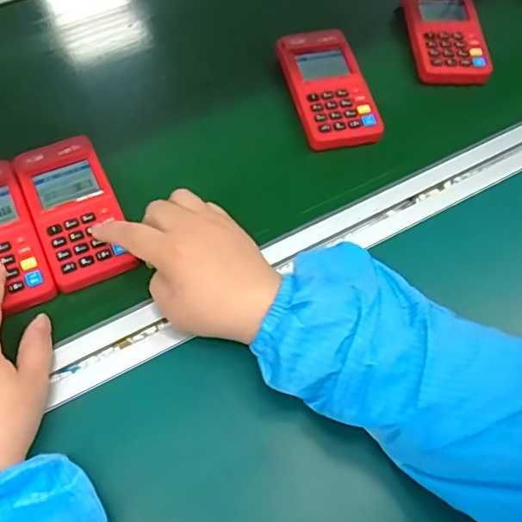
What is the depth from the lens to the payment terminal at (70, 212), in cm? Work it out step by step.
Edge pixels: (50, 144), (100, 281)
Physical size across the view: about 12.2 cm
Size in the image = sqrt((100 - 50)^2 + (281 - 144)^2) = 146 px
Focal length: about 550 px
Distance from the camera = focal length * physical size / size in the image = 550 * 12.2 / 146 = 46.0 cm
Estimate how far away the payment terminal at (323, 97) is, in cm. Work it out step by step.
Edge pixels: (309, 32), (350, 147)
Physical size across the view: about 11.7 cm
Size in the image = sqrt((350 - 309)^2 + (147 - 32)^2) = 122 px
Distance from the camera = focal length * physical size / size in the image = 550 * 11.7 / 122 = 52.7 cm
